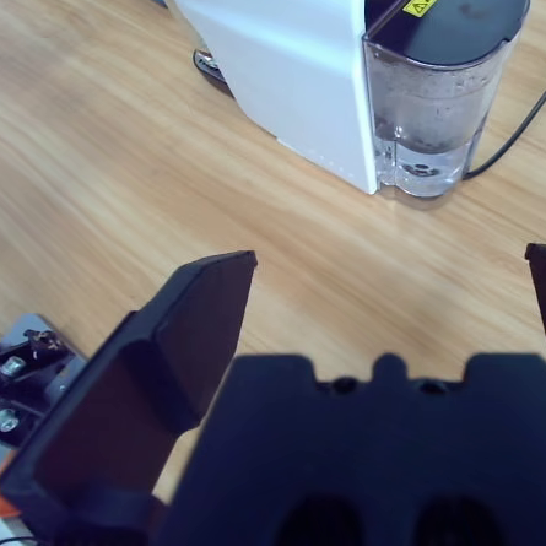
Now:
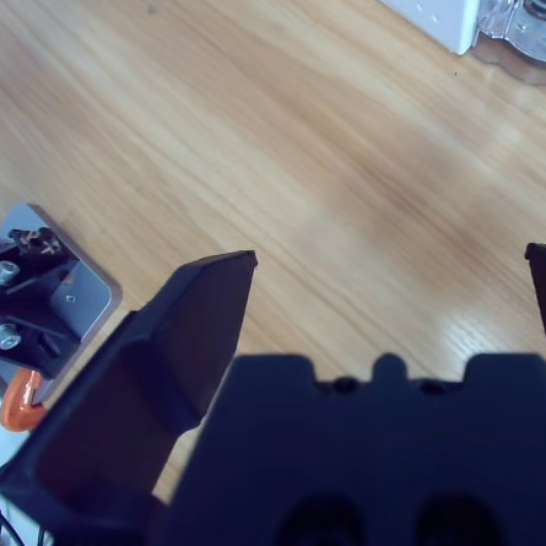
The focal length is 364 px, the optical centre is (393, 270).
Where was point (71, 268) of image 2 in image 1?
[67, 362]
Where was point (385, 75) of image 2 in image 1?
[323, 208]
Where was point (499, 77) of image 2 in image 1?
[399, 207]
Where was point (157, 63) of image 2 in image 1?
[156, 206]
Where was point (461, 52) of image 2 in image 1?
[371, 192]
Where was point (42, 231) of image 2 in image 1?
[48, 332]
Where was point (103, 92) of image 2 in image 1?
[110, 228]
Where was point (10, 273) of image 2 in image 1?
[18, 365]
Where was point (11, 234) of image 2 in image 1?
[26, 334]
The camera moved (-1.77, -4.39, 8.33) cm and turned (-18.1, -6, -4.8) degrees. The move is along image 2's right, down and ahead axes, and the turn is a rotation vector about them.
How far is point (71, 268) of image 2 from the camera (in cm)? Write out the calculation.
Match in image 1: (67, 362)
Lens distortion: small
Without the rotation = (67, 362) rotated by (18.1, 6, 4.8) degrees = (133, 219)
Parallax in x = 133 − 71 = 62 px
Pixels from centre = 133 − 393 = -260 px
Depth = (focal length × move right − pixels from centre × move ahead) / parallax = (364 × (-1.77) − (-260) × 8.33) / 62 = (-644.28 − (-2165.8)) / 62 = 1521.52 / 62 = 24.5 cm
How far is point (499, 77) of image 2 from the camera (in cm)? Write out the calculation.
Match in image 1: (399, 207)
Lens distortion: small
Without the rotation = (399, 207) rotated by (18.1, 6, 4.8) degrees = (452, 79)
Parallax in x = 452 − 499 = -47 px
Pixels from centre = 452 − 393 = 59 px
Depth = (focal length × move right − pixels from centre × move ahead) / parallax = (364 × (-1.77) − 59 × 8.33) / (-47) = (-644.28 − 491.47) / (-47) = -1135.75 / (-47) = 24.2 cm
